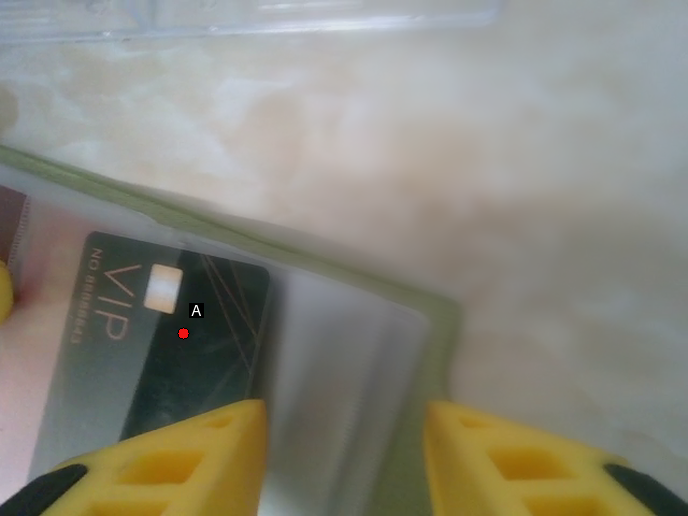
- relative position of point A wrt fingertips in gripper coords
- left by 4.0 centimetres, up by 1.2 centimetres and forward by 1.7 centimetres
